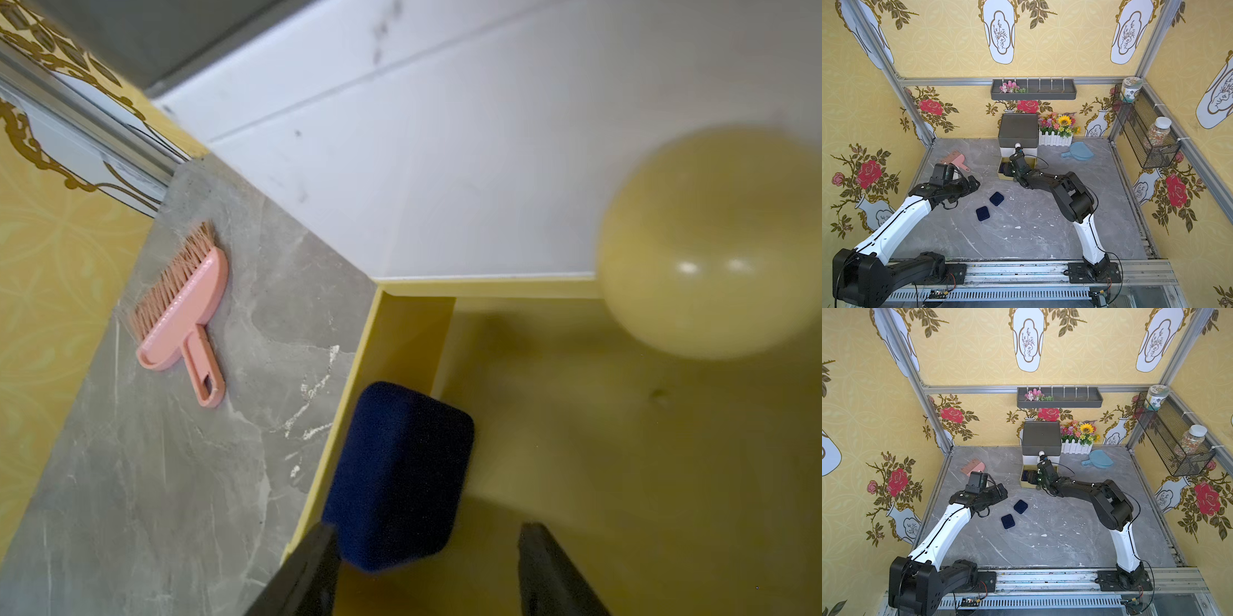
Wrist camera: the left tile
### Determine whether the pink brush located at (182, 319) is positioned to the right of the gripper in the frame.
no

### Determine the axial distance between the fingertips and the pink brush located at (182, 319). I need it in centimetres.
That'd be 24.6 centimetres.

